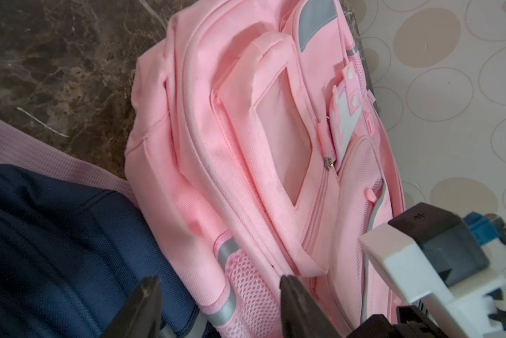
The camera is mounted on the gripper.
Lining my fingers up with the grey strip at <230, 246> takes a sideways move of 0.2in to the right.
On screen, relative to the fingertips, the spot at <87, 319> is lower.
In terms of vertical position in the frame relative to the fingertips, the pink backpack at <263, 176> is further up.
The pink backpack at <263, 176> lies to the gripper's right.
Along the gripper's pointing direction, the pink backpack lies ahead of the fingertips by 2.2in.
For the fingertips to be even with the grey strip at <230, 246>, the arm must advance 1.3in.
